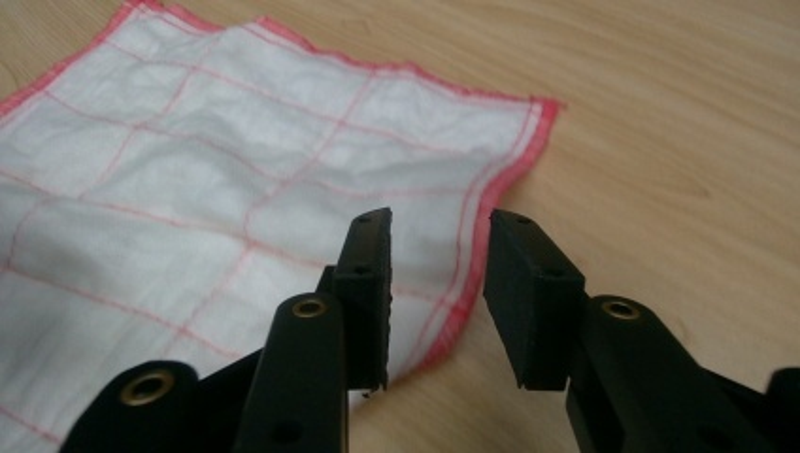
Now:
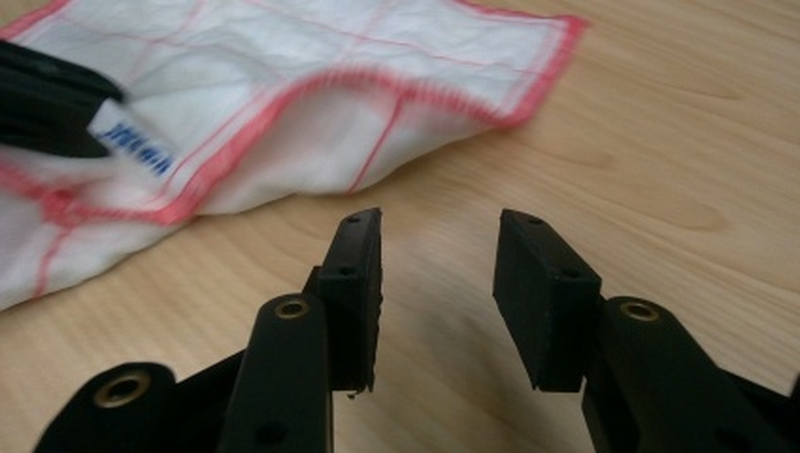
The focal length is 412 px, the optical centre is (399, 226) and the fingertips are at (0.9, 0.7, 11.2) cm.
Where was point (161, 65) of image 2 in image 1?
[142, 157]
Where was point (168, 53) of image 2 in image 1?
[150, 141]
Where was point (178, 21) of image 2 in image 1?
[161, 103]
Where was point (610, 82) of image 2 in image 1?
[584, 173]
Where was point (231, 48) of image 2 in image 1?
[211, 140]
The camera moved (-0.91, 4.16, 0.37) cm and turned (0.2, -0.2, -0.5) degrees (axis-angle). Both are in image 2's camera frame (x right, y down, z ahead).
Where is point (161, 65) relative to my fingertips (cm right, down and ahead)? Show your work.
Match in image 1: (142, 157)
Lens distortion: small
Corrected for the turn = (142, 157) rotated by (-0.2, 0.2, 0.5) degrees = (145, 156)
Shift in y = 156 − 65 = 91 px
Pixels from centre = 156 − 226 = -70 px
Depth = (focal length × move down − pixels from centre × move ahead) ÷ shift = (412 × 4.16 − (-70) × 0.37) ÷ 91 = (1713.92 − (-25.9)) ÷ 91 = 1739.82 ÷ 91 = 19.1 cm
Right of the camera ≈ -11.2 cm
Down from the camera ≈ -7.6 cm
From the fingertips = (right, down, depth) − fingertips = (-11.2, -7.6, 19.1) − (0.9, 0.7, 11.2) = (-12.1, -8.3, 7.9) cm
Between the fingers? no
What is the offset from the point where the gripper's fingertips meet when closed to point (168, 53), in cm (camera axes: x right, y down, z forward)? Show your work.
Match in image 1: (150, 141)
Lens distortion: small
Corrected for the turn = (150, 141) rotated by (-0.2, 0.2, 0.5) degrees = (153, 141)
Shift in y = 141 − 53 = 88 px
Pixels from centre = 141 − 226 = -85 px
Depth = (focal length × move down − pixels from centre × move ahead) ÷ shift = (412 × 4.16 − (-85) × 0.37) ÷ 88 = (1713.92 − (-31.45)) ÷ 88 = 1745.37 ÷ 88 = 19.8 cm
Right of the camera = (x − centre x) × depth ÷ focal length = (168 − 399) × 19.8 ÷ 412 = -11.1 cm
Down from the camera = (y − centre y) × depth ÷ focal length = (53 − 226) × 19.8 ÷ 412 = -8.3 cm
From the fingertips = (right, down, depth) − fingertips = (-11.1, -8.3, 19.8) − (0.9, 0.7, 11.2) = (-12.0, -9.0, 8.6) cm
Between the fingers? no
